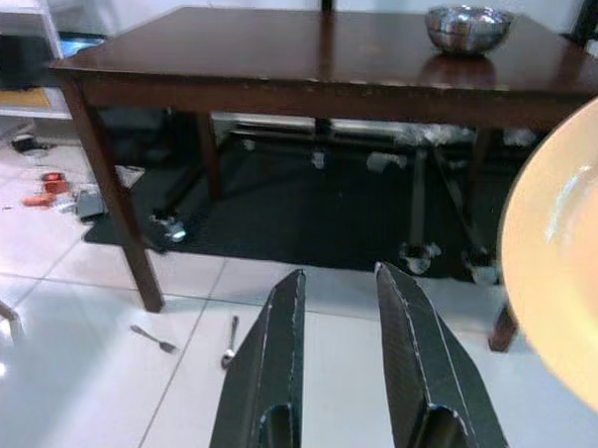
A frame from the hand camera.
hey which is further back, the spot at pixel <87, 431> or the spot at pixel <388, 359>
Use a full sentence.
Between the spot at pixel <388, 359> and the spot at pixel <87, 431>, the one that lies farther from the camera is the spot at pixel <87, 431>.
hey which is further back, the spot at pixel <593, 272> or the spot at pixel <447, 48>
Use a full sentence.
Between the spot at pixel <447, 48> and the spot at pixel <593, 272>, the one that lies farther from the camera is the spot at pixel <447, 48>.
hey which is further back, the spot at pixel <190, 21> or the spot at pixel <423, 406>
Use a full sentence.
Between the spot at pixel <423, 406> and the spot at pixel <190, 21>, the one that lies farther from the camera is the spot at pixel <190, 21>.
